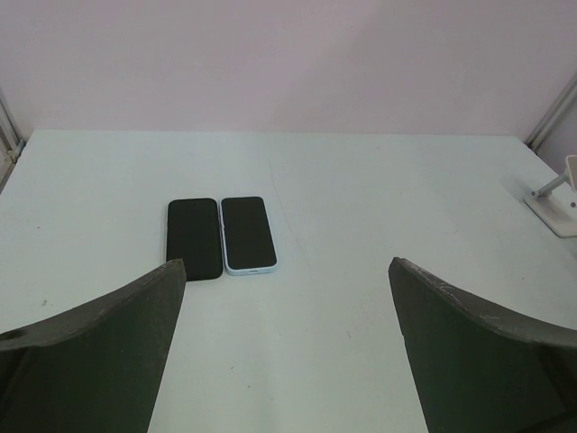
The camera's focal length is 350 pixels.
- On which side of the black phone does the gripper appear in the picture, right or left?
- right
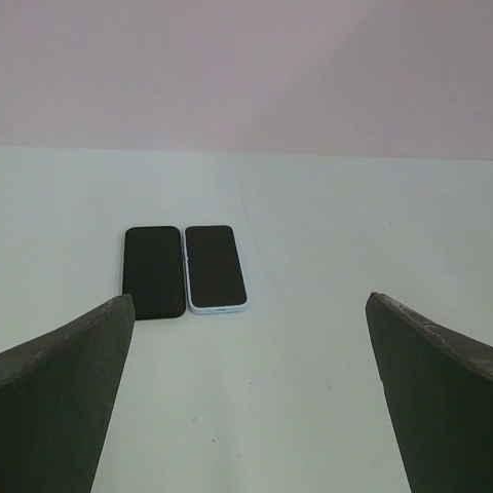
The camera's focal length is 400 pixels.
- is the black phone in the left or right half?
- left
